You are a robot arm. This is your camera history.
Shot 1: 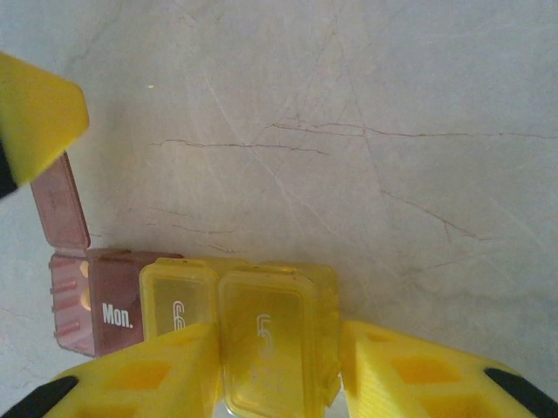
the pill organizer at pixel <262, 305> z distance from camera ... 86 millimetres.
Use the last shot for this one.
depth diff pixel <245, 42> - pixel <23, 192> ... -72 millimetres.
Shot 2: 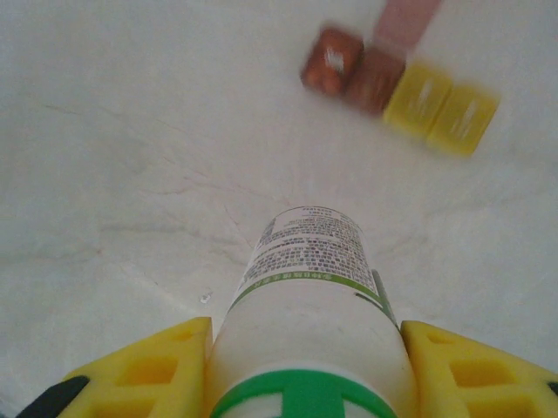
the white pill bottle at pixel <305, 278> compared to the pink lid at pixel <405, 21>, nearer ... The white pill bottle.
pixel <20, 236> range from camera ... 263 millimetres.
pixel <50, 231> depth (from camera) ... 260 millimetres.
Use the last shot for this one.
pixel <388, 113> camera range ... 208 millimetres.
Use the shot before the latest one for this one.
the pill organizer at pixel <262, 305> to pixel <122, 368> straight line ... 33 millimetres.
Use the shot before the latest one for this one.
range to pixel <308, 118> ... 102 millimetres.
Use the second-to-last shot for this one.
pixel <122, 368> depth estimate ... 68 millimetres.
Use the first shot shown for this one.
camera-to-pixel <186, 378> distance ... 63 millimetres.
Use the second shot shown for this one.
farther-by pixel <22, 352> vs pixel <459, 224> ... 39 millimetres.
